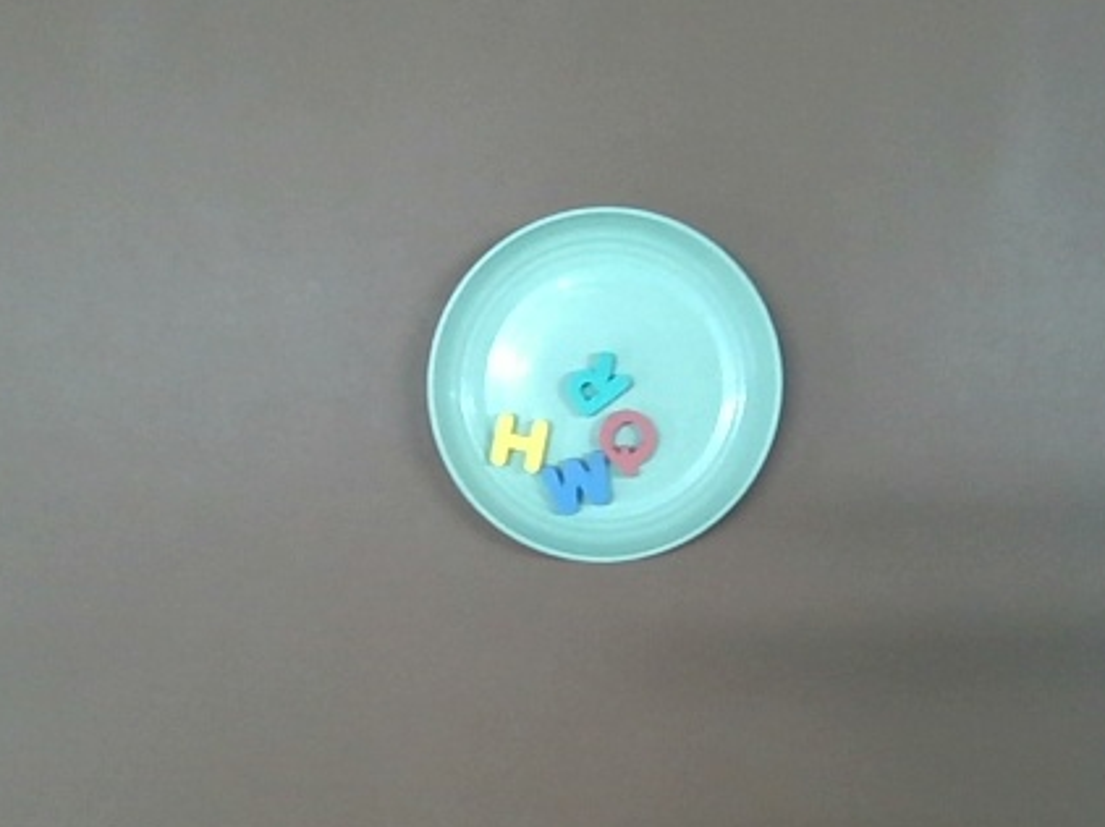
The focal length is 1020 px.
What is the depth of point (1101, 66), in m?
0.568
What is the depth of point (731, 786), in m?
0.619
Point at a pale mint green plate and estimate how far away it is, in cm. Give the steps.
Pixel: (616, 281)
Opposite edges: (428, 384), (781, 384)
Size in pixels = 781 - 428 = 353 px
True size: about 19.9 cm
Depth = focal length * true size / size in pixels = 1020 * 19.9 / 353 = 57.5 cm
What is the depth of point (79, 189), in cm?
59.9
